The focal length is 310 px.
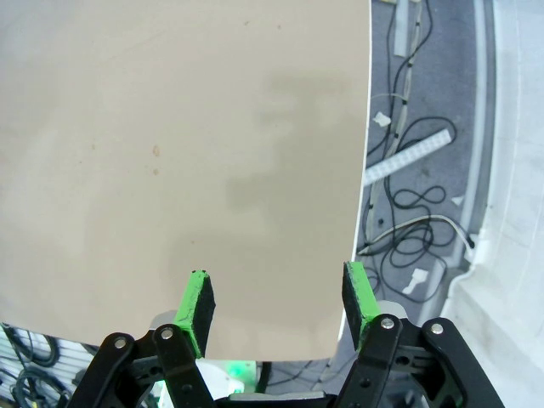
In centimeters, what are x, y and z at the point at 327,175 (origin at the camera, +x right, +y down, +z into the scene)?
(5.9, -3.6, 32.5)

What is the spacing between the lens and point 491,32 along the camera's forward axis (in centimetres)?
101.0

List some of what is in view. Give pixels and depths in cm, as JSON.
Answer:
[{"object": "floor", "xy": [425, 170], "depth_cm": 125.9}]

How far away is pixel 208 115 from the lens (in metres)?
0.300

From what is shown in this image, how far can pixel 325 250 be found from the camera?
351 millimetres

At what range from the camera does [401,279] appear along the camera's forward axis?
1.411 metres

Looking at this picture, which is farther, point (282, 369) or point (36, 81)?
point (282, 369)

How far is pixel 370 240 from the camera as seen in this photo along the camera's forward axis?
1.342 meters

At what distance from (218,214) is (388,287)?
1316 millimetres

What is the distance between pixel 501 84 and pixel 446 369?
1514mm

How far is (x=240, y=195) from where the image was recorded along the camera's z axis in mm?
327

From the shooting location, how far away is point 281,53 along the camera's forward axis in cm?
28.4

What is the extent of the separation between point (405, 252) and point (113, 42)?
55.92 inches

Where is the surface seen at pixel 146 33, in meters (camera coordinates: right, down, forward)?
(-0.132, -0.185, 0.269)

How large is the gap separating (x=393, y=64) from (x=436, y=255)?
931 millimetres

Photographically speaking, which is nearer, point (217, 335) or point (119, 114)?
point (119, 114)

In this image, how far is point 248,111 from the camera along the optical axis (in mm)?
301

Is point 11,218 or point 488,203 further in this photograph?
point 488,203
